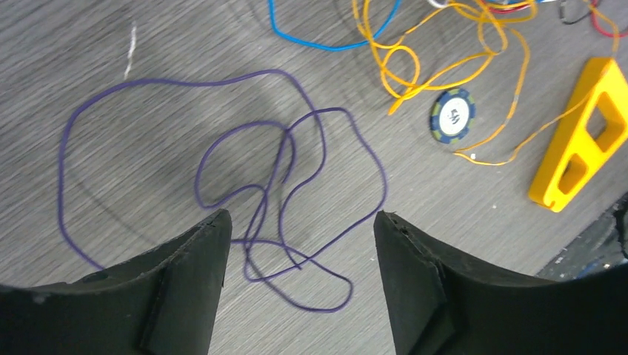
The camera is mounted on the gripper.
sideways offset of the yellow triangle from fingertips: 23.9 cm right
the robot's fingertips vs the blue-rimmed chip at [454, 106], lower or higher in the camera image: lower
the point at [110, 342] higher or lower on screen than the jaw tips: lower
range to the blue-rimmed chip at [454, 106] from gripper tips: 14.7 cm
